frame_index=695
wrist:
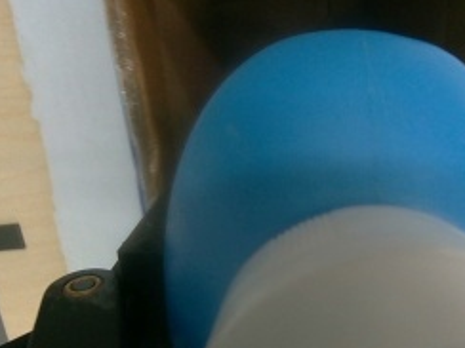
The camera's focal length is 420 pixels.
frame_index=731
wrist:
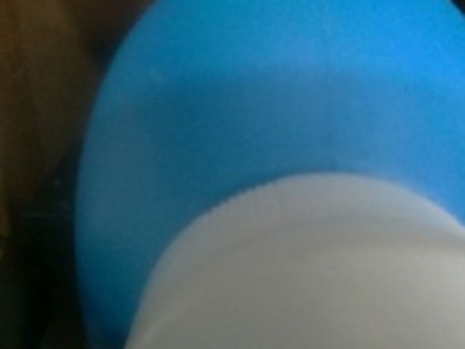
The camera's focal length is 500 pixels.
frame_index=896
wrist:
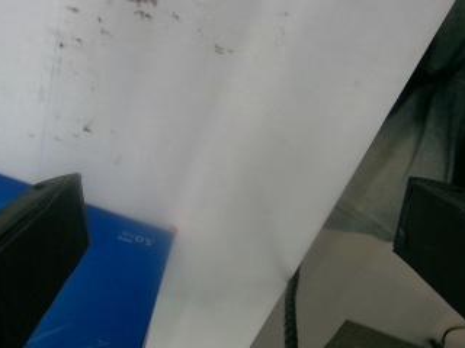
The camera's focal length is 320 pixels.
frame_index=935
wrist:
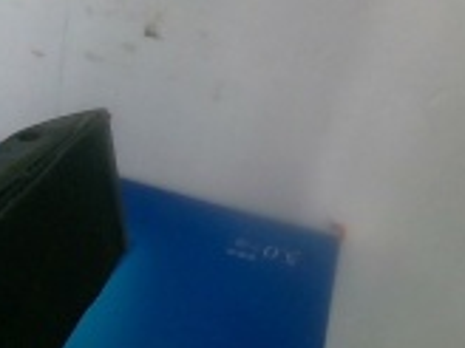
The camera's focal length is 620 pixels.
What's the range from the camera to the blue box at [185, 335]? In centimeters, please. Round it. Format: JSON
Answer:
{"result_cm": 25}
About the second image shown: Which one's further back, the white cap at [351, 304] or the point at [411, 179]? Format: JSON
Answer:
{"result": "point at [411, 179]"}
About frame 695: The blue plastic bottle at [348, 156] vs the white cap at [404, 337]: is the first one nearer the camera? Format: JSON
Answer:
{"result": false}
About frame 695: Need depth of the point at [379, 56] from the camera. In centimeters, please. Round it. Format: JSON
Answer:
{"result_cm": 8}
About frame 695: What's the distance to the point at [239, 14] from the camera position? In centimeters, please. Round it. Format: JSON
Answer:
{"result_cm": 26}
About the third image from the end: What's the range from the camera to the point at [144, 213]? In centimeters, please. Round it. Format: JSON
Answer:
{"result_cm": 8}
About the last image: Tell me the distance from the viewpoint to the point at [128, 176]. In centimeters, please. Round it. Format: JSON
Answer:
{"result_cm": 34}
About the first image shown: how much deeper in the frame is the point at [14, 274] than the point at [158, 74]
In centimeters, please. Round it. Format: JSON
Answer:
{"result_cm": 22}
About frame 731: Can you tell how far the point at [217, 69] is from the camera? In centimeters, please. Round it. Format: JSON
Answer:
{"result_cm": 8}
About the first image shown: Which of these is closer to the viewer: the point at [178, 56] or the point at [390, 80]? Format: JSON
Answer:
{"result": "point at [390, 80]"}
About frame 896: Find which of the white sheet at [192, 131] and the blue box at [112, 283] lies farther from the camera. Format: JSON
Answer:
{"result": "white sheet"}
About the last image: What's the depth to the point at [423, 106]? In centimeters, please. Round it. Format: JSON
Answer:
{"result_cm": 28}
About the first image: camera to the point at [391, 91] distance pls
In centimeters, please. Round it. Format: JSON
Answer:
{"result_cm": 8}
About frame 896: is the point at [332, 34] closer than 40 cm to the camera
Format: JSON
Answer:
{"result": true}
